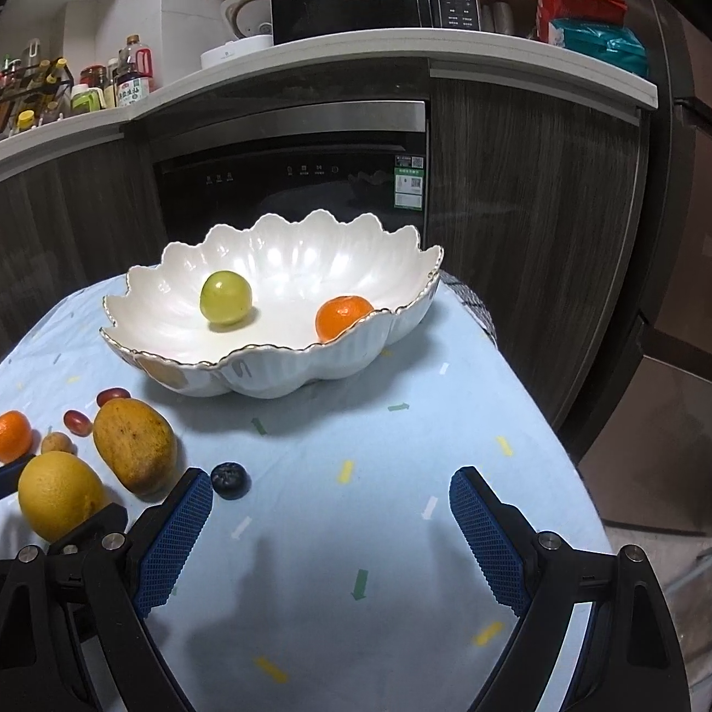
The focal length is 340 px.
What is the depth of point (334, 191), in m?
0.49
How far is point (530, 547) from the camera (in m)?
0.07
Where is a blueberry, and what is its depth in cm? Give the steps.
Position in the image: (231, 481)
Opposite edges: (221, 463), (239, 498)
Span in pixels = sqrt((239 - 221)^2 + (498 - 463)^2) = 39 px
Actual span: about 2.1 cm
Distance from the camera = focal length * actual span / span in pixels = 340 * 2.1 / 39 = 18.3 cm
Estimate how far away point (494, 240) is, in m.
0.43
